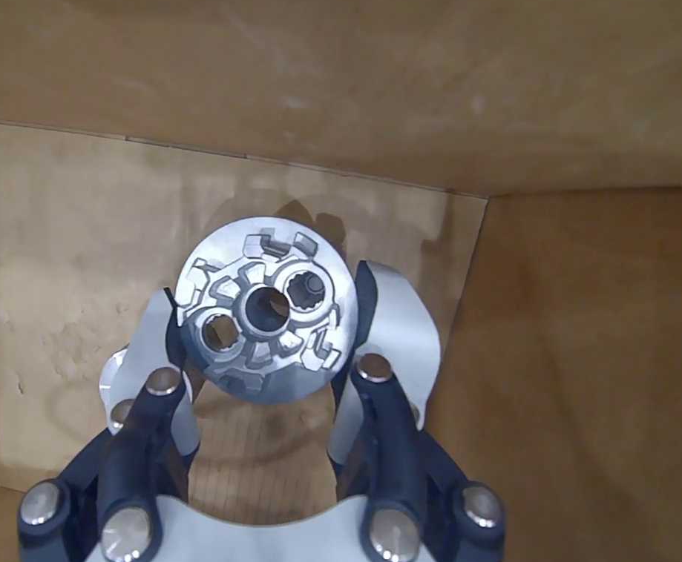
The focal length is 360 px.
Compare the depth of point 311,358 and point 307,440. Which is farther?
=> point 307,440
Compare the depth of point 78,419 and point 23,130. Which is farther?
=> point 78,419
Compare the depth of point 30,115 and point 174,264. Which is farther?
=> point 174,264
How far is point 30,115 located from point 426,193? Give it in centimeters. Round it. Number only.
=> 17
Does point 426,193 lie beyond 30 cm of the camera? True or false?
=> false
